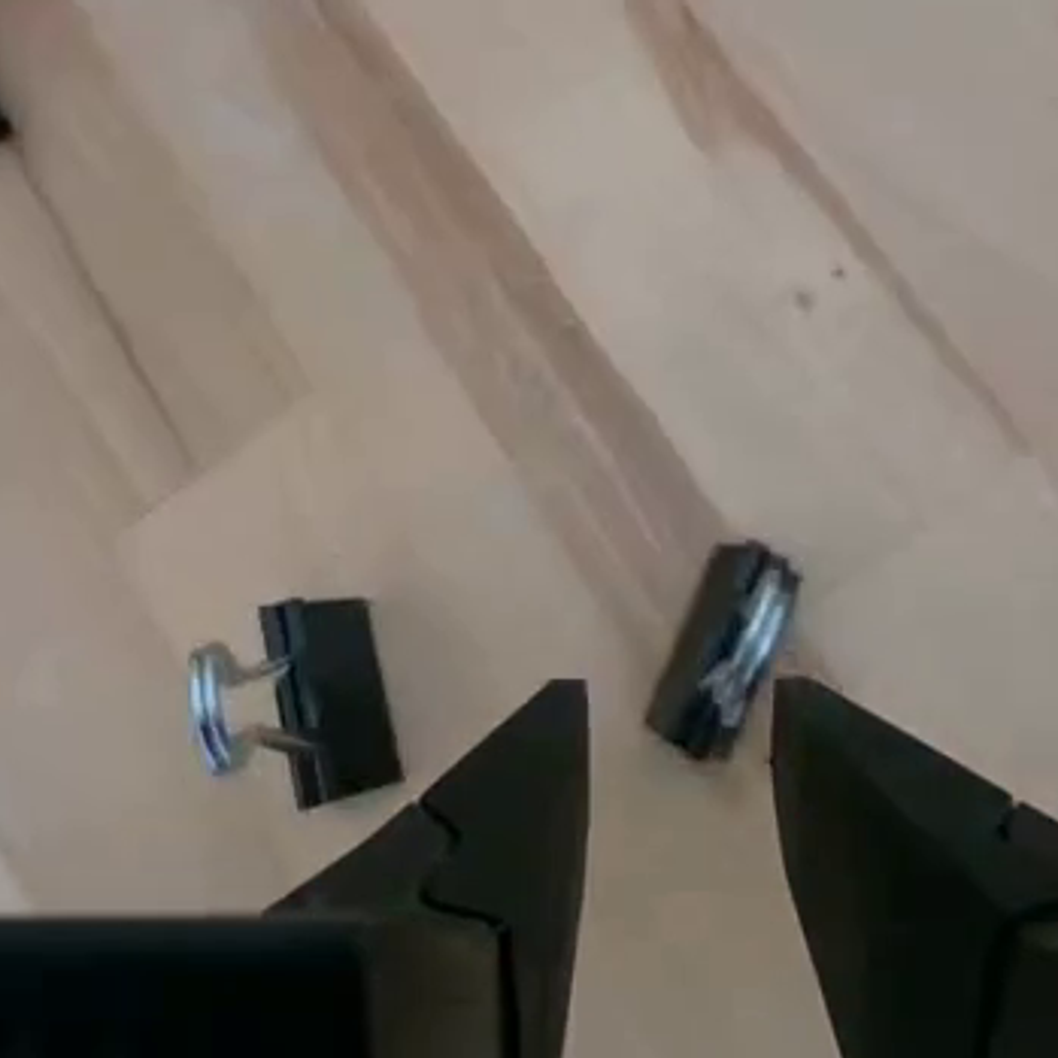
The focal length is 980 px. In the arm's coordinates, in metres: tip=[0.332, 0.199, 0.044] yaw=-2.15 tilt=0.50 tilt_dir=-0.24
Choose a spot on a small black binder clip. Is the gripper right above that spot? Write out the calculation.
Small black binder clip: at (719, 656)
Going straight down, the gripper lands at: (697, 700)
Error right in the picture ≈ 0.003 m
Error up in the picture ≈ 0.006 m
Picture right, in the arm's axes = (cos(yaw), sin(yaw)) = (cos(-2.15), sin(-2.15)) = (-0.547, -0.837)
Picture up, in the arm's axes = (-sin(yaw), cos(yaw)) = (0.837, -0.547)
Move = error right * picture right + error up * picture up = 0.003 * (-0.547, -0.837) + 0.006 * (0.837, -0.547) = (0.003, -0.006) m
Goal = tip + move = (0.332, 0.199) + (0.003, -0.006) = (0.335, 0.193) m
Length of the move = sqrt(0.003^2 + (-0.006)^2) = 0.007 m
Lined up (within 0.02 m)? 0.007 < 0.02, so yes
